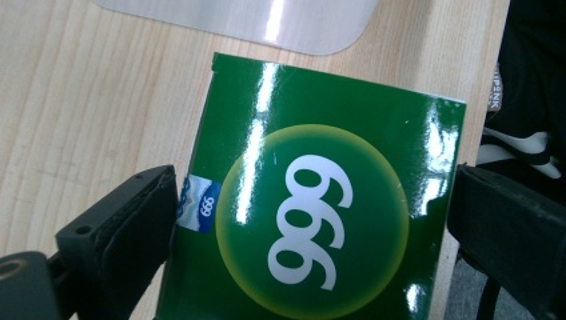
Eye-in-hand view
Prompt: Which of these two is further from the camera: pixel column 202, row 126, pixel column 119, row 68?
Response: Checking pixel column 202, row 126 against pixel column 119, row 68, the farther from the camera turns out to be pixel column 119, row 68.

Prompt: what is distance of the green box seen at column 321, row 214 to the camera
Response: The z-distance from the camera to the green box seen at column 321, row 214 is 81 mm.

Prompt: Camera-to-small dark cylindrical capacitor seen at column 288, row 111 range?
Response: I don't see the small dark cylindrical capacitor anywhere in the frame.

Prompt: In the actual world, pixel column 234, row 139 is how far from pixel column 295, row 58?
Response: The vector from pixel column 234, row 139 to pixel column 295, row 58 has a length of 95 mm.

